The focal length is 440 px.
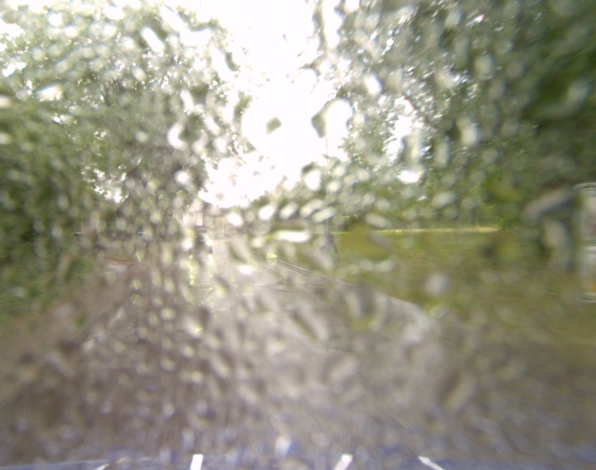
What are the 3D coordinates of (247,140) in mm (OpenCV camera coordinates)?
(-2987, -5149, 24027)

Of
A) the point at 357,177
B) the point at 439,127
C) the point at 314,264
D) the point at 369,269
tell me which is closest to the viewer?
the point at 439,127

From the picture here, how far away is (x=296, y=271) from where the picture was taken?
19.1 metres

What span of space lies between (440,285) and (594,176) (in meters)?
4.00

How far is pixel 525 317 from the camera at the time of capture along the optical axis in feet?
28.8

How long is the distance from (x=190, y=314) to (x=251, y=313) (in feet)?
3.98

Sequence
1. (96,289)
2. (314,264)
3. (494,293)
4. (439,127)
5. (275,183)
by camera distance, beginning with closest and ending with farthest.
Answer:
(494,293) < (96,289) < (439,127) < (314,264) < (275,183)

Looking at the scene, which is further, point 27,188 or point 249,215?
point 249,215

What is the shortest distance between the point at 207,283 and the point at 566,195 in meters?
9.30

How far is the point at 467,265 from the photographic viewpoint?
13620mm

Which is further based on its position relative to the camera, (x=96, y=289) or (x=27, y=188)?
(x=96, y=289)

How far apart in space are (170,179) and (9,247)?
2904 cm

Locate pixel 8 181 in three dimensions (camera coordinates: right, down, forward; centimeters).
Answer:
(-534, -99, 718)

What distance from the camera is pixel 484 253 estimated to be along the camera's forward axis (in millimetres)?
15049

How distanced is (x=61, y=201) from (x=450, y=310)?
9209mm

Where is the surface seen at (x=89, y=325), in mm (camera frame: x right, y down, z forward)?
(-3564, 1556, 6935)

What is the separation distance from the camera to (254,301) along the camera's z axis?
10399 millimetres

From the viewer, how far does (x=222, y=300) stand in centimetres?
1050

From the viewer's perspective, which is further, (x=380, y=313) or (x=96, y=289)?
(x=96, y=289)

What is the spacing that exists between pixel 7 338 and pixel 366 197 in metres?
21.0

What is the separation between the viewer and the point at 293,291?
1222 centimetres

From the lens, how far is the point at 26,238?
28.3 ft

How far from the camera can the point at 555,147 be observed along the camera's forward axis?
1043cm
